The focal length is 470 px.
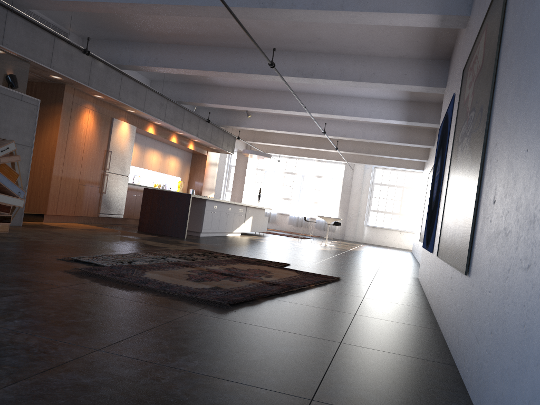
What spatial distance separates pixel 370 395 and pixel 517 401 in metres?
0.77

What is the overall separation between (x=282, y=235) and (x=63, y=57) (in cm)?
1091

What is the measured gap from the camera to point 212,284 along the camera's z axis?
451cm

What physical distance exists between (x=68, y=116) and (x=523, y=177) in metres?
9.22

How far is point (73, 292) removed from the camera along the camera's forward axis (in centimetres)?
351

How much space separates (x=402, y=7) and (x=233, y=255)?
4.51 metres

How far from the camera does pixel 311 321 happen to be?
3.68m

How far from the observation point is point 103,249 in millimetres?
6312

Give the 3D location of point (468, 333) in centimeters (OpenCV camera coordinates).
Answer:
(105, 71, 274)

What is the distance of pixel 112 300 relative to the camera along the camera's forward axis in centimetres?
343

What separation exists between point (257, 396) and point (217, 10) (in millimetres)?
5743

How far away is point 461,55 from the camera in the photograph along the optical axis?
6.07m

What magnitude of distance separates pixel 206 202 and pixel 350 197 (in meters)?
12.7

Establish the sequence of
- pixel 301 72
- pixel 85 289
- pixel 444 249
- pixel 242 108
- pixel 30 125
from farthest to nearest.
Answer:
pixel 242 108, pixel 301 72, pixel 30 125, pixel 444 249, pixel 85 289

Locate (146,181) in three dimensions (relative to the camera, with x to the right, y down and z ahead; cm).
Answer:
(-426, -94, 1385)

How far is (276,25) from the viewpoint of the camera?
7.91 metres

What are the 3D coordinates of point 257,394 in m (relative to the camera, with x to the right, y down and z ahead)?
(-0.14, 0.80, 2.07)

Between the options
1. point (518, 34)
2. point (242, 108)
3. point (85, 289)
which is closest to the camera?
point (518, 34)

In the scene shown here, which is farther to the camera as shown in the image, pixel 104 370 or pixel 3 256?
pixel 3 256

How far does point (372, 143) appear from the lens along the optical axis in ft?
56.7

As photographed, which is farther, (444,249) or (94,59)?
(94,59)

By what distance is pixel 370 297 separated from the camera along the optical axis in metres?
5.43

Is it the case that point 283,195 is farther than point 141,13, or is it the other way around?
point 283,195
